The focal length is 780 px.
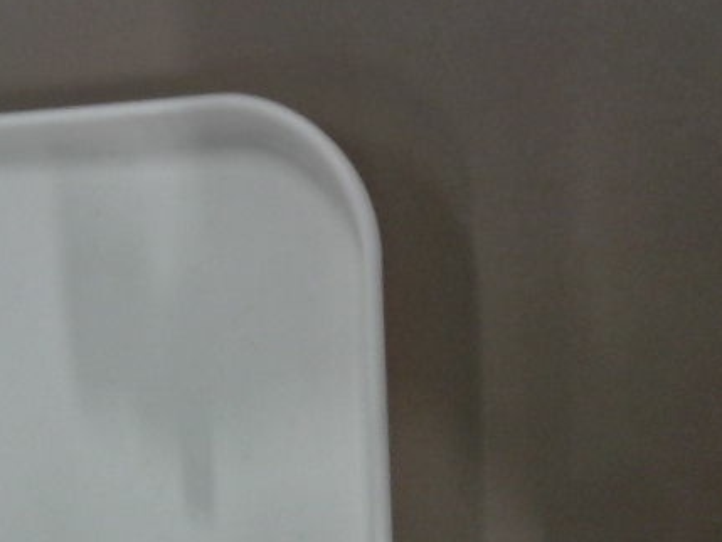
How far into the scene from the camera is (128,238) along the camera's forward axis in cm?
18.8

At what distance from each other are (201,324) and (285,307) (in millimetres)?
23

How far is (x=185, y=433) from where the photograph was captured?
19.1cm

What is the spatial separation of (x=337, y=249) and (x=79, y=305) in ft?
0.235

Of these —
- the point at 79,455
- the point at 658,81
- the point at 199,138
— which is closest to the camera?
the point at 658,81

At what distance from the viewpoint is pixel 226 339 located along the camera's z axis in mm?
184

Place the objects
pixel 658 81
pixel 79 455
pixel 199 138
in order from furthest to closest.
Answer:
1. pixel 79 455
2. pixel 199 138
3. pixel 658 81

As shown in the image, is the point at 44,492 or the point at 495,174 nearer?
the point at 495,174

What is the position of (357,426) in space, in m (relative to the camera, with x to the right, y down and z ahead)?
(-0.001, 0.035, 0.177)

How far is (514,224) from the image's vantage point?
163mm

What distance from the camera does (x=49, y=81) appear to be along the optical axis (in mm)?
193

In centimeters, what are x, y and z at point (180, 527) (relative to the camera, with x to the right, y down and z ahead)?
(-4.4, 6.3, 19.4)

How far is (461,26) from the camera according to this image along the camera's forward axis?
160mm

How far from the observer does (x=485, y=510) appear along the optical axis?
172mm

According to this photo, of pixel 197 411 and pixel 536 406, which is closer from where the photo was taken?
pixel 536 406

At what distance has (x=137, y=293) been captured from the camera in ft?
0.623

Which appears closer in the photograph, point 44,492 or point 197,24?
point 197,24

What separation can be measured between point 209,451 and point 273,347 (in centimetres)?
3.2

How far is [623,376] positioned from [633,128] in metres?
0.049

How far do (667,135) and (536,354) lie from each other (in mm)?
50

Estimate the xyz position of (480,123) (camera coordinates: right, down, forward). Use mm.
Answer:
(25, -31, 162)

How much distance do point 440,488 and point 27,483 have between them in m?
0.111

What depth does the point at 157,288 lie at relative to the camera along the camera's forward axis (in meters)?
0.188
